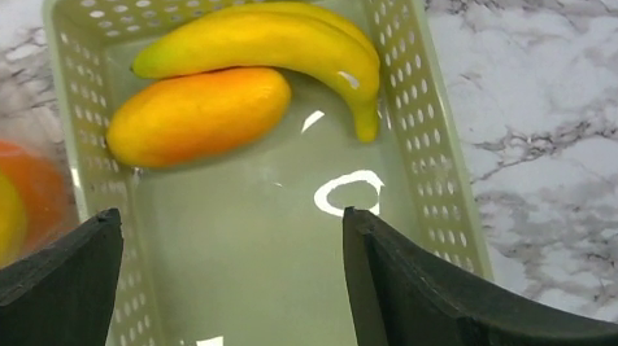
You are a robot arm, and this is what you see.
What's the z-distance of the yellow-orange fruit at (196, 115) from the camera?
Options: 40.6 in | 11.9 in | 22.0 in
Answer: 11.9 in
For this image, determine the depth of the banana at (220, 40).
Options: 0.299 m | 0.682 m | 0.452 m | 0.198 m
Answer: 0.299 m
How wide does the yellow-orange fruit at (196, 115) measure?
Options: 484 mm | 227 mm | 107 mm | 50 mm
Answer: 50 mm
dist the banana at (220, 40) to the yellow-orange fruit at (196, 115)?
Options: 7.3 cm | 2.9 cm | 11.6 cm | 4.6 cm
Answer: 4.6 cm
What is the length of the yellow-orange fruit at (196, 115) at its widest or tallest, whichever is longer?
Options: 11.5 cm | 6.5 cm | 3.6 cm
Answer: 11.5 cm
